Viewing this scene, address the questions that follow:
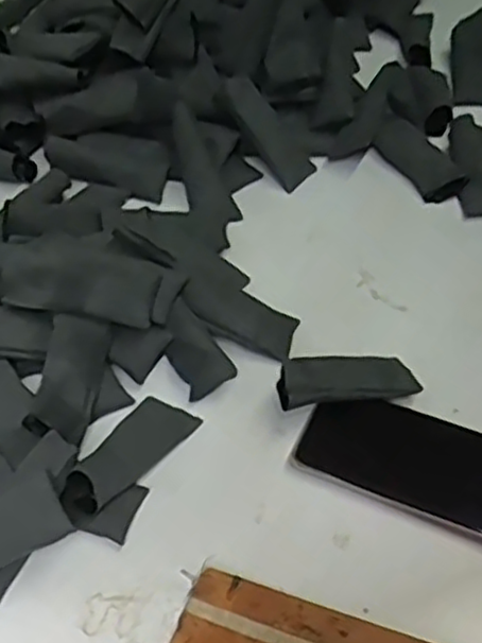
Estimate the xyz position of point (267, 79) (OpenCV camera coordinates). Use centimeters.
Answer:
(2.5, -22.1, 73.1)

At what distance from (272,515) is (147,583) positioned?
0.090 metres

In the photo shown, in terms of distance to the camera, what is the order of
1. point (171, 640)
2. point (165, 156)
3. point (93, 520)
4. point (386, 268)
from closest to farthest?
point (171, 640) → point (93, 520) → point (386, 268) → point (165, 156)

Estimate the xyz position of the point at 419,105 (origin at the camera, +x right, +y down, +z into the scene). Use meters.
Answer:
(0.171, -0.202, 0.739)

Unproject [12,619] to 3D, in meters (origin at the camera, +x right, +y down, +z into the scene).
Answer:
(-0.134, 0.173, 0.420)

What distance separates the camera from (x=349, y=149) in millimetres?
705

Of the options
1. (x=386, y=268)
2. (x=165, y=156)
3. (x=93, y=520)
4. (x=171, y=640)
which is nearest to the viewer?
(x=171, y=640)

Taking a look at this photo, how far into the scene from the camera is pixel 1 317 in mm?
531

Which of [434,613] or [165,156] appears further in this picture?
[165,156]

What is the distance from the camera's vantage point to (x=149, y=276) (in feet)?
1.741

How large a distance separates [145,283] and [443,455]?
0.779ft

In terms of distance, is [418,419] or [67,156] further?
[67,156]

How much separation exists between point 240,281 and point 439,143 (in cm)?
25.8

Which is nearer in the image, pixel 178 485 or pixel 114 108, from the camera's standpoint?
pixel 178 485

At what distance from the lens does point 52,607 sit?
0.425 metres

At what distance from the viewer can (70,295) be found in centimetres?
51.9

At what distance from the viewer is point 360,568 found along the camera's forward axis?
1.451ft

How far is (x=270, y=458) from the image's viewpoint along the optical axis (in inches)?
19.70

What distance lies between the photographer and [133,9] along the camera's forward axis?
0.678 m

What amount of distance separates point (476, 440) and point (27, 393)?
1.009 feet

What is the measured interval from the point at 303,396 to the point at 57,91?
37.3 cm

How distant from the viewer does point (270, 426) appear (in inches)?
20.33

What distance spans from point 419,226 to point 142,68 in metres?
0.280
